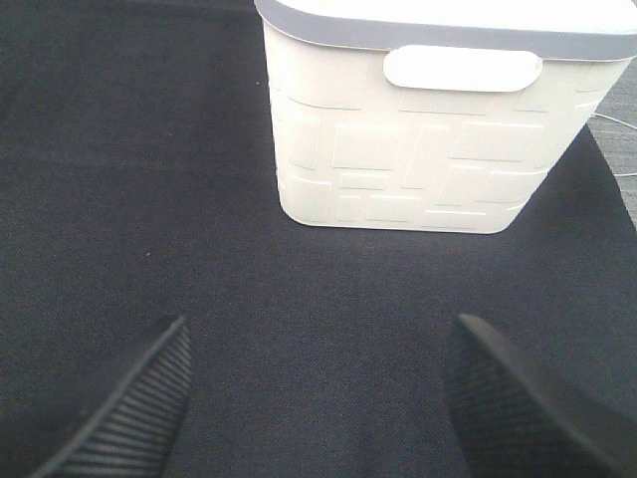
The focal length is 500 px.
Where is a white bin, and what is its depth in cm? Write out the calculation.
Location: (423, 115)
Edge pixels: (273, 116), (589, 116)
Size in pixels = 589 - 273 = 316 px
Actual size ≈ 20.7 cm
Distance from the camera = focal length * actual size / size in pixels = 500 * 20.7 / 316 = 32.8 cm
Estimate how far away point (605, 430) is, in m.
0.07
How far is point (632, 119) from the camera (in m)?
0.58
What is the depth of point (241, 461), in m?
0.33
